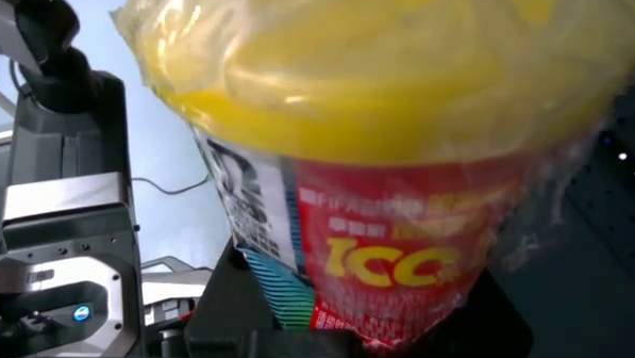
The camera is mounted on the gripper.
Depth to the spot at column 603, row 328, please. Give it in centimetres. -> 28.0 centimetres
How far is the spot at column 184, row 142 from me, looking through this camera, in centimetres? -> 126.6 centimetres
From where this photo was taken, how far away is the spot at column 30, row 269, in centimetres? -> 38.4 centimetres
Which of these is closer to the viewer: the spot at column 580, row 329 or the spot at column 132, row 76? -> The spot at column 580, row 329
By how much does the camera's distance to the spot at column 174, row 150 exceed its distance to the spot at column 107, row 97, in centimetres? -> 74.1 centimetres
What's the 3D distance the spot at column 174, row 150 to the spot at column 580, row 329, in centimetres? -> 123.4 centimetres
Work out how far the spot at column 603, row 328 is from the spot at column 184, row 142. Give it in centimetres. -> 124.6 centimetres
